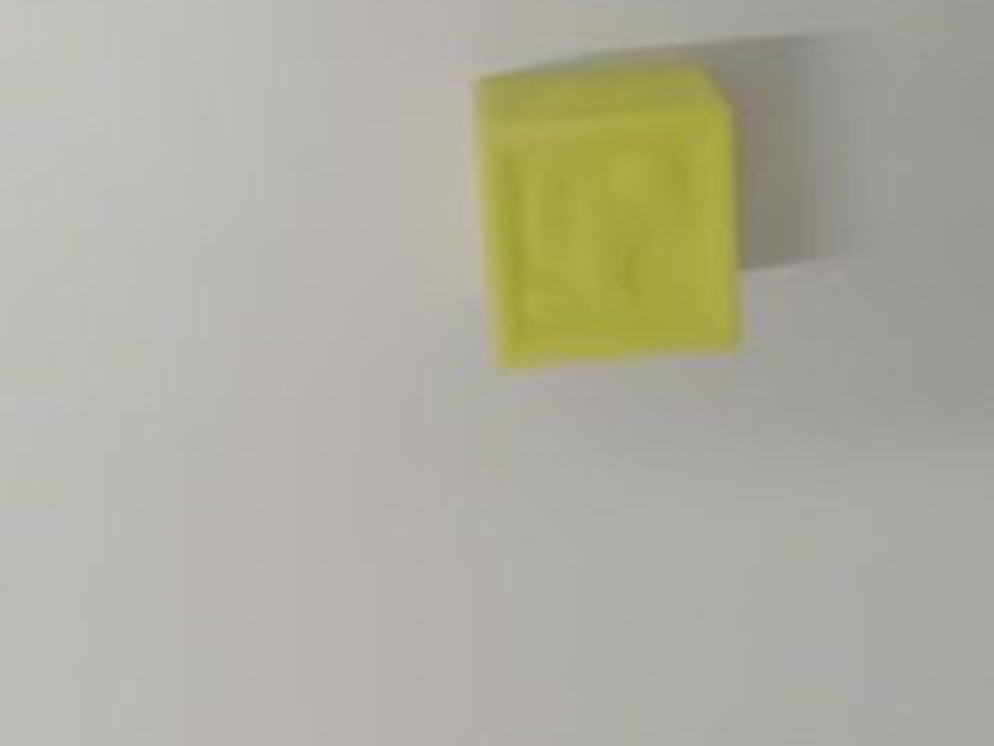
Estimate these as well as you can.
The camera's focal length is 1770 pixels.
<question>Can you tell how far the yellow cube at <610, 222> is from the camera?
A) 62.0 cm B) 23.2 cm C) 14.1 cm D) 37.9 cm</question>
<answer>D</answer>
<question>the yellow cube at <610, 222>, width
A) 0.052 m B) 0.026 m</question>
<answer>A</answer>
